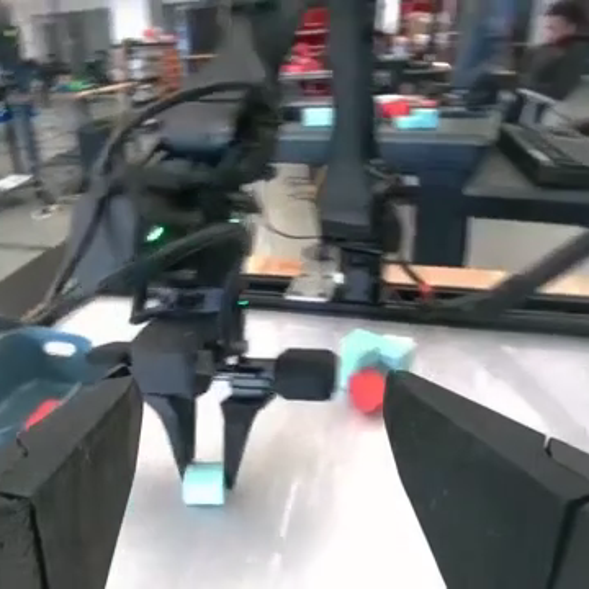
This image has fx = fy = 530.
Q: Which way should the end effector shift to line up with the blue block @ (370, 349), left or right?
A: right
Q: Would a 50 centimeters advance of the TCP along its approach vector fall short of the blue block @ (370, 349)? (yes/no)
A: no
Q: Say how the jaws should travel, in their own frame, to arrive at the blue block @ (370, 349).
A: 13.5 centimeters to the right, then 16.3 centimeters down, then 36.4 centimeters forward
